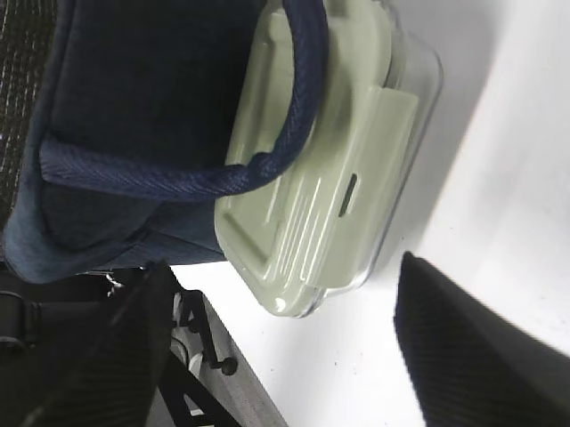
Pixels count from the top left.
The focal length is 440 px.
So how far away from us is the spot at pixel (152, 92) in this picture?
I'd say 8.0 inches.
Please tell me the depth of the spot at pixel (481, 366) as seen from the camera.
Looks like 3.0 inches.
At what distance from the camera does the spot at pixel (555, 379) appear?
Its depth is about 2.6 inches.
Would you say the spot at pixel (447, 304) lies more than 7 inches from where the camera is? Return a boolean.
false
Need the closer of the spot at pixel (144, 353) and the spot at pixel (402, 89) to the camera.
Pretty sure it's the spot at pixel (144, 353).
